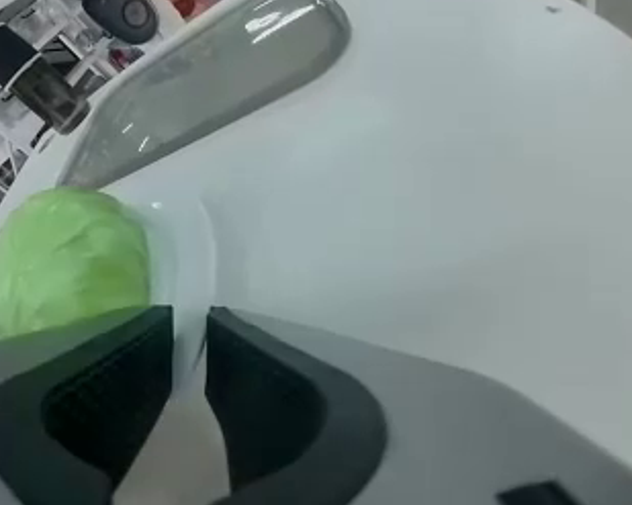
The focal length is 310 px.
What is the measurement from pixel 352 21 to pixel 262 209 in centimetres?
17.1

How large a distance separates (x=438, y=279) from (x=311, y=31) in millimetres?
209

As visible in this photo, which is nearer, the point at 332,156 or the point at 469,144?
the point at 469,144

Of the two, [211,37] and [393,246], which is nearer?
[393,246]

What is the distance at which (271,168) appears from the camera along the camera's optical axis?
0.176 metres

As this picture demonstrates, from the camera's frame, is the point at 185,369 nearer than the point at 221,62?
Yes

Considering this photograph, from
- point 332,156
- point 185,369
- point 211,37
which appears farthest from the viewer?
point 211,37

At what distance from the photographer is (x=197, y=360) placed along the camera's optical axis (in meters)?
0.139

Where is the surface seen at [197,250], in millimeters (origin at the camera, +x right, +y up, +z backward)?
(-65, -1, -168)

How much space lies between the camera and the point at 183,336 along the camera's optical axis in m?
0.148

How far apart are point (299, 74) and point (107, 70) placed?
11.922 feet

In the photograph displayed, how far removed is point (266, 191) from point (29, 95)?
485 mm

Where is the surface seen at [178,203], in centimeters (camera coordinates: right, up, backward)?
(-9.0, 3.0, -19.2)

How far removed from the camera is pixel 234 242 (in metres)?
0.163

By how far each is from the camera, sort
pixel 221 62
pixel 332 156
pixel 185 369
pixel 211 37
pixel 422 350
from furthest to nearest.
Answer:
pixel 211 37 → pixel 221 62 → pixel 332 156 → pixel 185 369 → pixel 422 350

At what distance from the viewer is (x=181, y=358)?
0.464 feet

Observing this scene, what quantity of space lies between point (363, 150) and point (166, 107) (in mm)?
217

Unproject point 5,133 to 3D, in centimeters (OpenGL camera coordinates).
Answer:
(-172.3, 57.2, -106.0)

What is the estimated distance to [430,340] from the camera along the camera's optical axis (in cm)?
11.7

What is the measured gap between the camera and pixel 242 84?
0.715 ft

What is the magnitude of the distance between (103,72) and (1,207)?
10.725ft

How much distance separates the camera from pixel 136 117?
0.918 feet

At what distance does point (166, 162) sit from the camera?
0.220 metres
